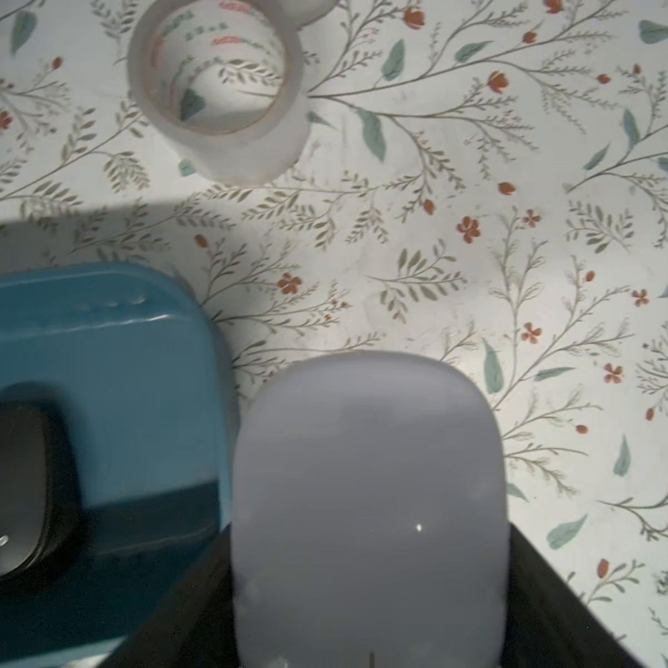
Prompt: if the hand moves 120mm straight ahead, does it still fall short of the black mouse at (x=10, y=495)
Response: no

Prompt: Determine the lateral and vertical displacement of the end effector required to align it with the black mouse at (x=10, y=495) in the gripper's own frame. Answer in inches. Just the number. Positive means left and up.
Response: [+7.7, -3.0]

